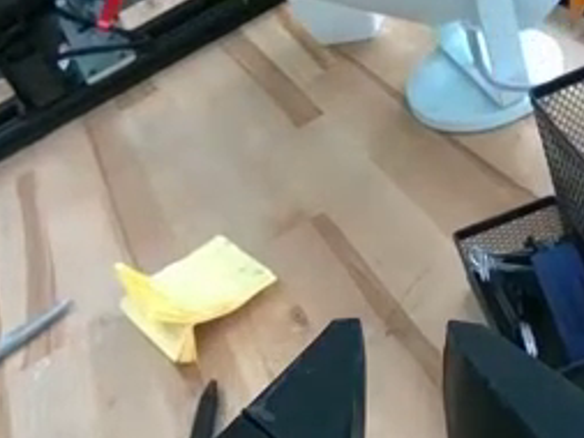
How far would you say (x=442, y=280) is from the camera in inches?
15.29

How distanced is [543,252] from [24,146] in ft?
1.68

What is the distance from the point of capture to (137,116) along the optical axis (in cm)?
65.3

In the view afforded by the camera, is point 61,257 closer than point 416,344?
No

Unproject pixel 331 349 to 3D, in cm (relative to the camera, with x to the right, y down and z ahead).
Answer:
(0.5, 1.6, 9.3)

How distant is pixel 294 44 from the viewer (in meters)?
0.64

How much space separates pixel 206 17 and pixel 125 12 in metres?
0.11

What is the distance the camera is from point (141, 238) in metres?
0.52

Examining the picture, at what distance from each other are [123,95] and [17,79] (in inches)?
3.54

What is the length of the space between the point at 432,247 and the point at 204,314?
0.13 metres

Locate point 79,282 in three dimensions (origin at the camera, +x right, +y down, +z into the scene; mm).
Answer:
(-140, 42, 510)

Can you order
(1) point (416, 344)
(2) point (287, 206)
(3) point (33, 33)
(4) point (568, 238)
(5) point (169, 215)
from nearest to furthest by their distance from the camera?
(4) point (568, 238)
(1) point (416, 344)
(2) point (287, 206)
(5) point (169, 215)
(3) point (33, 33)

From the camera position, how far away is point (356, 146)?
501 mm

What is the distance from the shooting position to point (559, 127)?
0.31 m

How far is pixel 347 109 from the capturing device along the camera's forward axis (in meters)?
0.54

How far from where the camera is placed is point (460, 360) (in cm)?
9.5

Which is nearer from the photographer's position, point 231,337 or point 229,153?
point 231,337

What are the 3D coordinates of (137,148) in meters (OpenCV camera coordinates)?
(-0.122, -0.056, 0.613)

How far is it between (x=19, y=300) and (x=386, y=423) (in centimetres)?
29.4

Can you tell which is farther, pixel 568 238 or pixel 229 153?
pixel 229 153

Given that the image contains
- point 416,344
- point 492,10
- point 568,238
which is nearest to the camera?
point 568,238

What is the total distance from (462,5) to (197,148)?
0.24 m

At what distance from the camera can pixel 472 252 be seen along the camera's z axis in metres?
0.35
